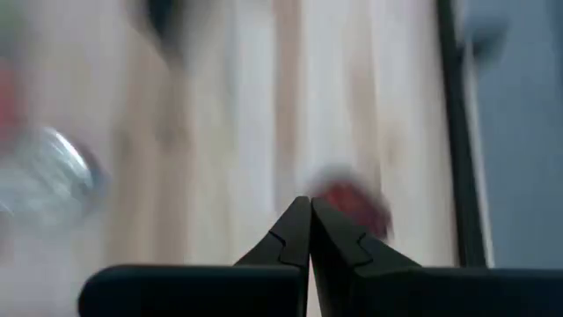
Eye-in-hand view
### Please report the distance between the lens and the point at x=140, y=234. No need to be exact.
30 centimetres

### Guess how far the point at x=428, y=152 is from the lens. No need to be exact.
35 centimetres

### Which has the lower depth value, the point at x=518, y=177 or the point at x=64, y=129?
The point at x=64, y=129

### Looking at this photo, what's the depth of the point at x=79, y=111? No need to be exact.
31 centimetres

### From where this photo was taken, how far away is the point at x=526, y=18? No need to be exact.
41 centimetres

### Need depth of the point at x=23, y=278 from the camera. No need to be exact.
28 centimetres

